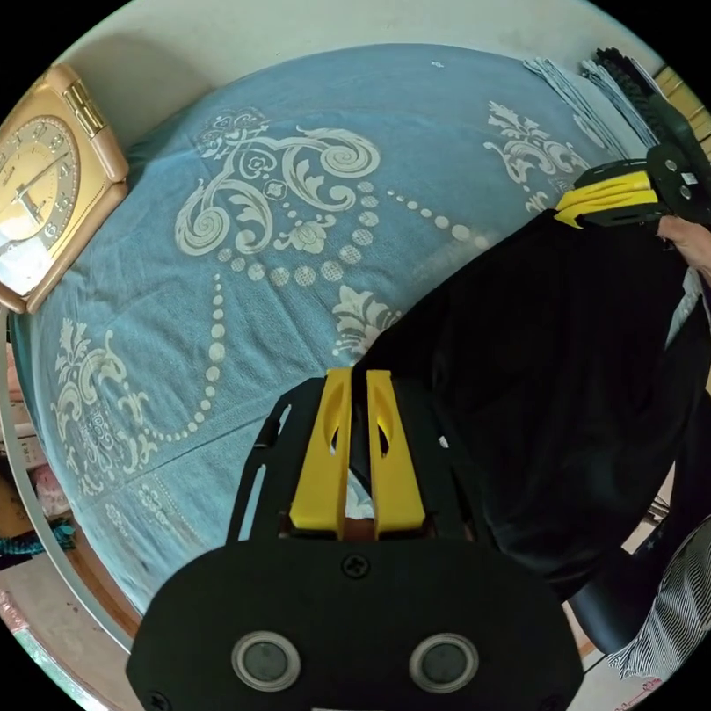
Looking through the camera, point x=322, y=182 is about 11.1 in away.
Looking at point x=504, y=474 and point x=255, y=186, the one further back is point x=255, y=186.
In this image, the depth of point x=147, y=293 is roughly 10.9 in.
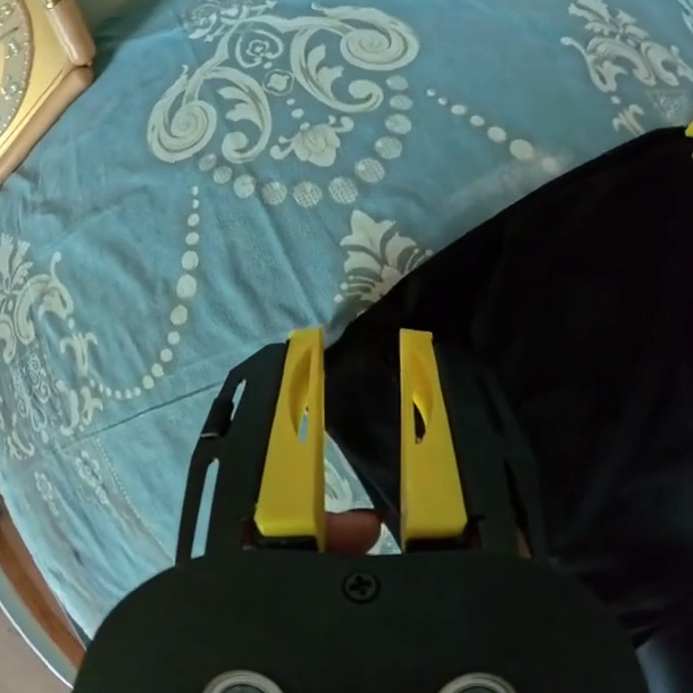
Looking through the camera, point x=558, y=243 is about 8.2 in away.
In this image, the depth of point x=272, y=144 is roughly 10.1 in.
